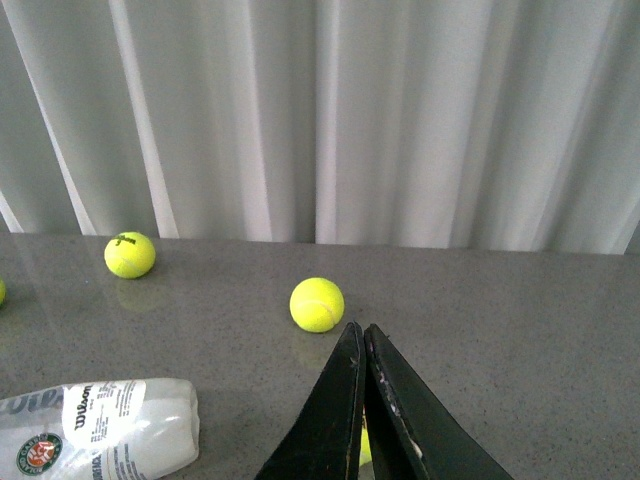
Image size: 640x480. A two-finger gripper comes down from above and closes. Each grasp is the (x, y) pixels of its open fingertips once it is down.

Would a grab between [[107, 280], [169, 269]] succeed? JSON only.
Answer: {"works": false, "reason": "misses"}

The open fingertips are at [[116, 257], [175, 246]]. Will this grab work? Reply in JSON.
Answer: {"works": false, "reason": "finger_hits_object"}

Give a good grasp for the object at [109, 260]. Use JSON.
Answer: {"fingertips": [[101, 261], [159, 252]]}

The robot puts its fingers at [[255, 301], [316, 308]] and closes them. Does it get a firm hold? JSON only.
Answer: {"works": false, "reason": "finger_hits_object"}

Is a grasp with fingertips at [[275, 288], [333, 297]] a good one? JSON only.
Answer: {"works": false, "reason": "finger_hits_object"}

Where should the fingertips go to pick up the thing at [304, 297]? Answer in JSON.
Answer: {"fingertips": [[284, 310], [349, 305]]}

